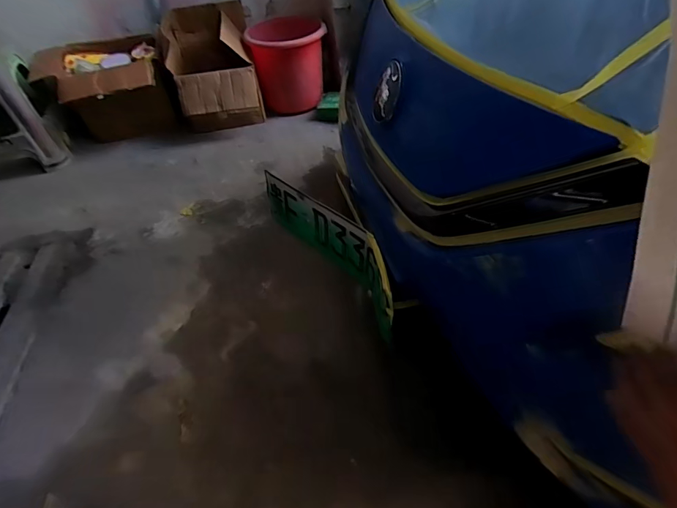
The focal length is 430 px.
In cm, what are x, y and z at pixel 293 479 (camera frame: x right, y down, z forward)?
(-8.7, 44.0, 84.4)

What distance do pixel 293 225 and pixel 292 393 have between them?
1.289 feet

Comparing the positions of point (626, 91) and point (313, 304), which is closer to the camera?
point (626, 91)

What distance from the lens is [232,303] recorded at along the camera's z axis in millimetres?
1218

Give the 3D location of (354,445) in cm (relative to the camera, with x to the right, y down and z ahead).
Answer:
(3.3, 39.2, 88.4)

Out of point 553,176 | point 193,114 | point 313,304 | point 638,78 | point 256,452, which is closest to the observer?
point 638,78

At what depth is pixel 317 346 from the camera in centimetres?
113.7

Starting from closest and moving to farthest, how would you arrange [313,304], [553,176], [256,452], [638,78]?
[638,78] → [553,176] → [256,452] → [313,304]

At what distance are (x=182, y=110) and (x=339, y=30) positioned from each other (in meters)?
0.85

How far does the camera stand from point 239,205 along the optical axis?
1.63 m

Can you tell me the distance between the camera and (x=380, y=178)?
717 mm

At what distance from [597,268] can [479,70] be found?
0.928ft

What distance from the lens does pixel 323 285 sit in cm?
123.2

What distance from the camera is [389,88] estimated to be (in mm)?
689

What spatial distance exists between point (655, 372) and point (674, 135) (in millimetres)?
204

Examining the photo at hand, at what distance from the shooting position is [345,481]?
2.773 ft

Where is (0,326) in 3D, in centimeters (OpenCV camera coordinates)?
(-91.4, 19.5, 116.8)

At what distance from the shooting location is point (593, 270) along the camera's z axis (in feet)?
1.42

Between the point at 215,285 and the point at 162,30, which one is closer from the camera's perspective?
the point at 215,285

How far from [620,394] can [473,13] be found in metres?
0.49

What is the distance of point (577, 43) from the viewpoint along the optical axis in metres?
0.44

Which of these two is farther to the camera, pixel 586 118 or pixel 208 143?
pixel 208 143

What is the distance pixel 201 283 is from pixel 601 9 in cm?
112.0
